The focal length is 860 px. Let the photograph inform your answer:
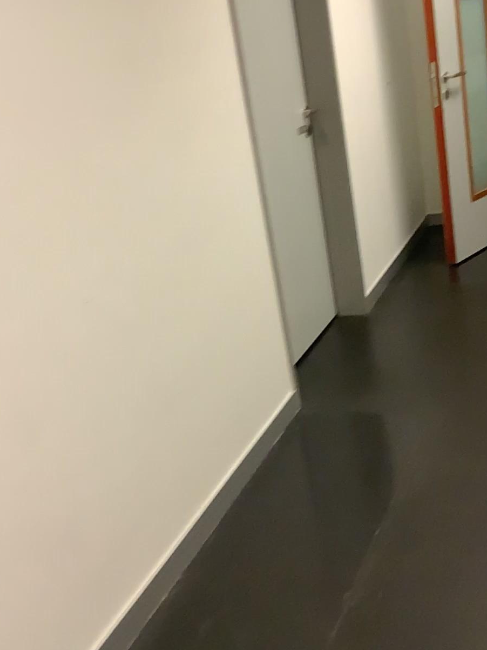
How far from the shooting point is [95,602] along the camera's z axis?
2.13 metres

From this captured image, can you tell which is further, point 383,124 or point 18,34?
point 383,124

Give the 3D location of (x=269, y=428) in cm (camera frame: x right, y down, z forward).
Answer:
(10, 37, 314)

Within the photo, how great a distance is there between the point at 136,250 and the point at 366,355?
1.70m

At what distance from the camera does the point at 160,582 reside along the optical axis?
2.36 metres

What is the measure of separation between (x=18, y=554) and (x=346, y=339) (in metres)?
2.36

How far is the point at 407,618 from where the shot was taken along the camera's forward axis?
2.10m

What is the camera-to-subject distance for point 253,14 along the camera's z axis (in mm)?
3459

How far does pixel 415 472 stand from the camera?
2725 millimetres

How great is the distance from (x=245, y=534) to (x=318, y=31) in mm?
2354

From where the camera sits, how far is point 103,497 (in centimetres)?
216

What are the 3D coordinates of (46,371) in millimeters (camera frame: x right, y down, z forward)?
(-440, 104, 1952)

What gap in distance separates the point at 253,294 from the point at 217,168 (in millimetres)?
508

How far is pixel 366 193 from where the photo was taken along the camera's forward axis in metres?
4.37

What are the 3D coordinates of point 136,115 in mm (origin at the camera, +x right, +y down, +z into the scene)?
(-291, -565, 2322)

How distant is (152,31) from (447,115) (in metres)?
2.52

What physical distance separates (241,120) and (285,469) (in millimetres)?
1203

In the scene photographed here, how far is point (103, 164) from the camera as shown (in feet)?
7.13

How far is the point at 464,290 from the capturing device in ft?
14.2
